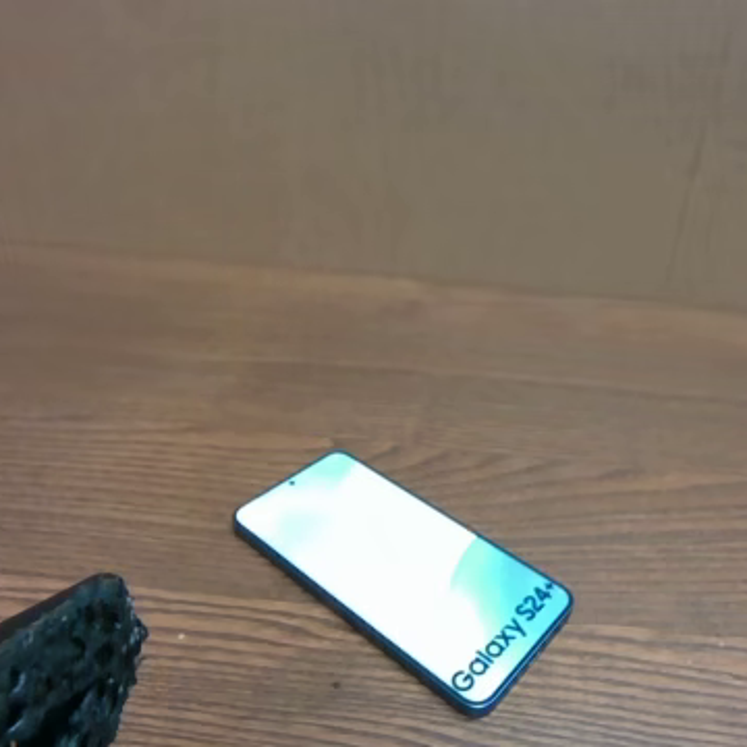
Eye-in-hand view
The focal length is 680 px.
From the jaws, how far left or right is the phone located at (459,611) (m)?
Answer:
That's 0.004 metres left.
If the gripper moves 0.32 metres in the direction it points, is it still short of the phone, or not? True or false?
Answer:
False
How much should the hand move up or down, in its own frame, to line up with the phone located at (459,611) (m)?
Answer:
Shift 0.147 metres down.
